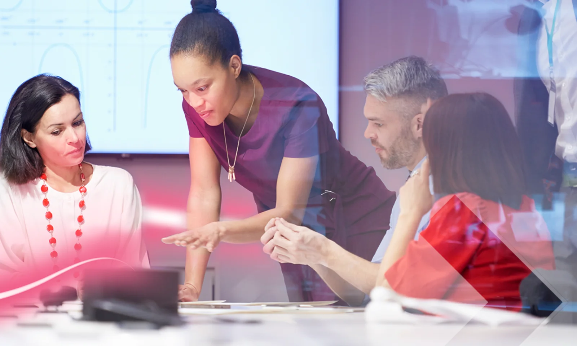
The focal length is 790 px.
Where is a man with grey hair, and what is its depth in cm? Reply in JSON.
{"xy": [394, 151], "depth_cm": 177.7}
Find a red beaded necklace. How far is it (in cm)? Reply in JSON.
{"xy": [78, 218], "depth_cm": 177.9}
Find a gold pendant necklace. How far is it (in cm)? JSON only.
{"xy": [238, 145], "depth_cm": 180.6}
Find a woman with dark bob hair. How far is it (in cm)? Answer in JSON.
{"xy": [468, 210], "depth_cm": 164.0}
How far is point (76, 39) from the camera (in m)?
1.824
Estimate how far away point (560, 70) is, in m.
1.786
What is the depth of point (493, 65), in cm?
179.2
